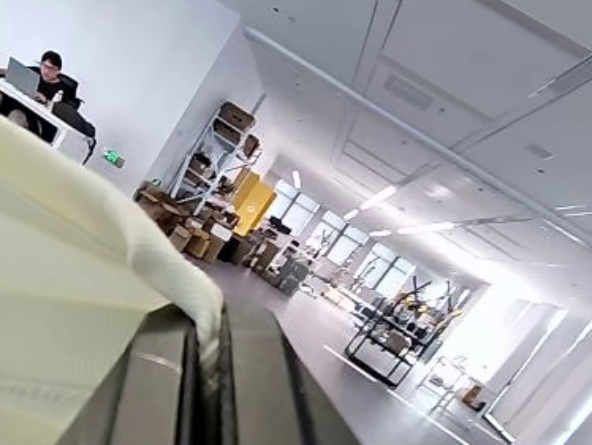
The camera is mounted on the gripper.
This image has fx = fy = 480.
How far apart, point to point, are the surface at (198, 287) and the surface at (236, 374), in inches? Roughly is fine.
1 inch.

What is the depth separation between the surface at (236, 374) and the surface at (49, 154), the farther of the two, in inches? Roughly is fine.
1 inch.

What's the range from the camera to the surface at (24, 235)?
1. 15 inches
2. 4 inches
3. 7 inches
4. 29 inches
2.

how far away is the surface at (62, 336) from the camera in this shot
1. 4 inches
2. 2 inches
1.

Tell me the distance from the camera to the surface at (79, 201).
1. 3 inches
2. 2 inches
1.

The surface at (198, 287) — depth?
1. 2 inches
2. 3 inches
2.

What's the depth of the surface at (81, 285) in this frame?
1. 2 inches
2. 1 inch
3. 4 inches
3.

